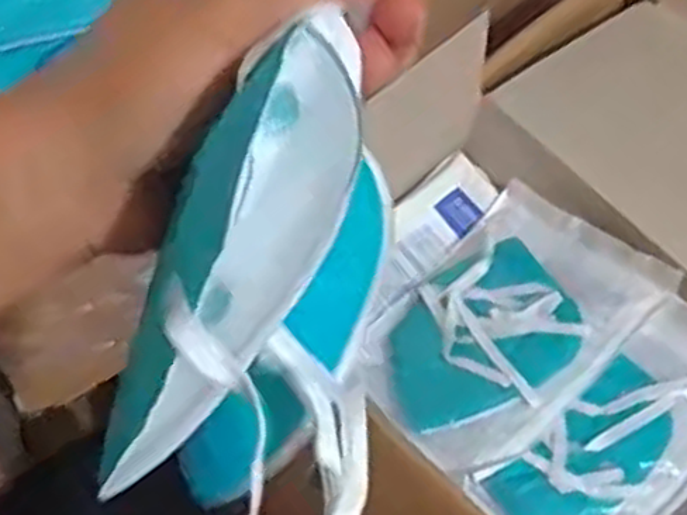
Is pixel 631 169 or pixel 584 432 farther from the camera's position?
pixel 631 169

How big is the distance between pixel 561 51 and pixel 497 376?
0.25 metres

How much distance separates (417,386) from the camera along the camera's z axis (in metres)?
0.56

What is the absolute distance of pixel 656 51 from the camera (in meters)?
0.67

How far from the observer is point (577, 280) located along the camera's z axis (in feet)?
1.96

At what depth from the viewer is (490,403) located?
53.9 centimetres

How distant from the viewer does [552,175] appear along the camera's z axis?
2.033 ft

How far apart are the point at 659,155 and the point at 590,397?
203mm

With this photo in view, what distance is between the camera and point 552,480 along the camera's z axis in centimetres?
51.5

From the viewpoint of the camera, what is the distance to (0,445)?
1.938 feet

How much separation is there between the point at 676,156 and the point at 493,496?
287mm

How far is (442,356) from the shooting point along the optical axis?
1.845 feet

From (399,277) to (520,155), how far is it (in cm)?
11.4

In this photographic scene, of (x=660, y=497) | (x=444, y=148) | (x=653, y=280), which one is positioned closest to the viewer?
(x=660, y=497)

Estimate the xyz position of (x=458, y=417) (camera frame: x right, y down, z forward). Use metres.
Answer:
(0.065, 0.090, 0.538)

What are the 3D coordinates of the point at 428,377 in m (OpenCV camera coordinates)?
(0.050, 0.070, 0.556)

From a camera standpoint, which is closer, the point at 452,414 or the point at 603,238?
the point at 452,414

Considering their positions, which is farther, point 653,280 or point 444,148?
point 444,148

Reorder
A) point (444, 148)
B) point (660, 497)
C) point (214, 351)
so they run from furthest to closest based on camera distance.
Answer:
point (444, 148) → point (660, 497) → point (214, 351)

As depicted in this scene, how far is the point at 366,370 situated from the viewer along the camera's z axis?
57.5 cm

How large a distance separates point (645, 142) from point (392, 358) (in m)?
0.24

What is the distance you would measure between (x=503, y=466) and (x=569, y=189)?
192 millimetres

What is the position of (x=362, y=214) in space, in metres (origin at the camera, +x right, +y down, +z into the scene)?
(0.005, -0.011, 0.248)
